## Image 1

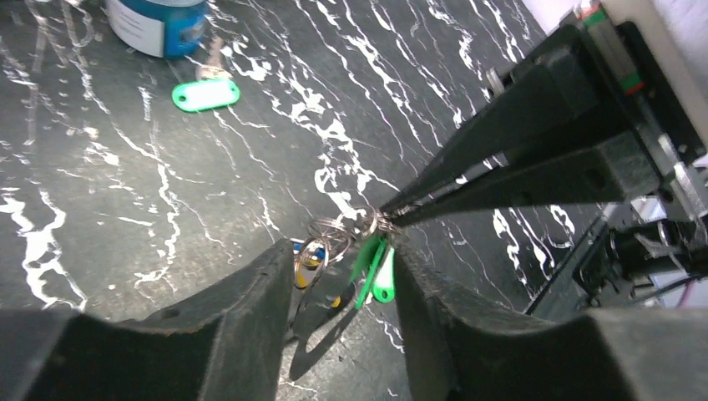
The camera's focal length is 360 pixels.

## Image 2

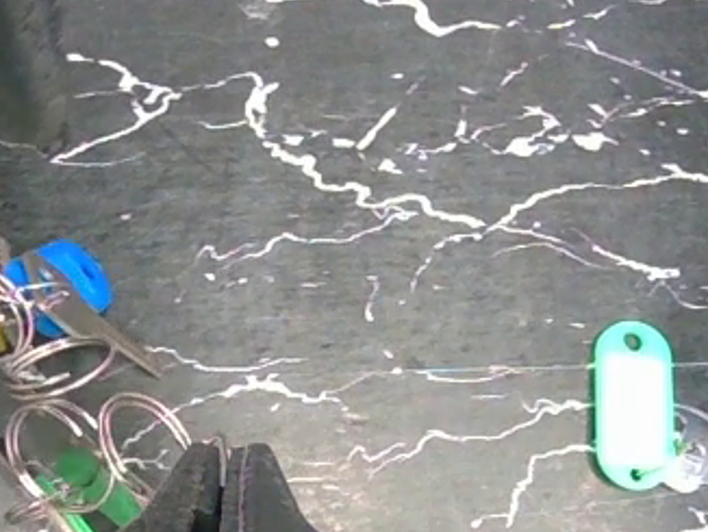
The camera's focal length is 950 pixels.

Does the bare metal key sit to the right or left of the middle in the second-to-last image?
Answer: left
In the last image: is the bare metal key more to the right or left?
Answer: right
